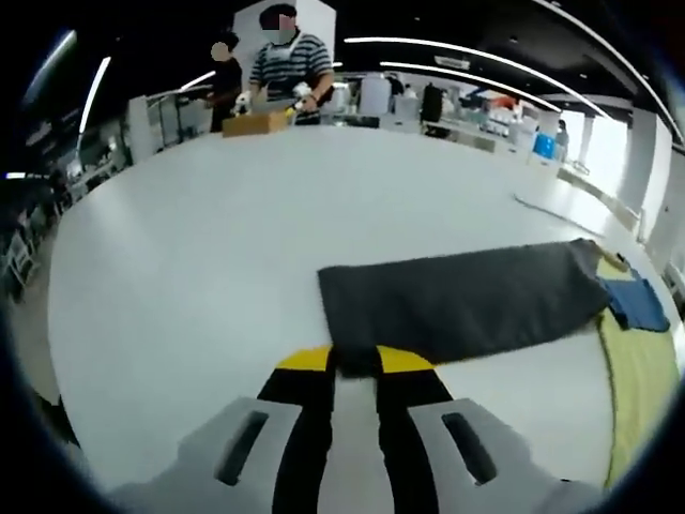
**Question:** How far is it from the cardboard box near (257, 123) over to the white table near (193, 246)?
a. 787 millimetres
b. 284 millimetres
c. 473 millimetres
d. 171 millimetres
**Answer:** a

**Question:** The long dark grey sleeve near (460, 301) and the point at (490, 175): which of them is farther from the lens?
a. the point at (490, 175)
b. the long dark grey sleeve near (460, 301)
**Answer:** a

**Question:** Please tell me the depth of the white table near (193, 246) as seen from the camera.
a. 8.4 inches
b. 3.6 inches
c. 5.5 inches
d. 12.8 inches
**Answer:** a

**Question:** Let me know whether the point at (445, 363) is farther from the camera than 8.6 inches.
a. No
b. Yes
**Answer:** a

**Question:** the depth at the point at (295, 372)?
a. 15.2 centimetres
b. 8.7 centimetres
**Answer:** b

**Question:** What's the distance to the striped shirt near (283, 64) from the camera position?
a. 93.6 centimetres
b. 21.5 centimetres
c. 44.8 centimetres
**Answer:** a

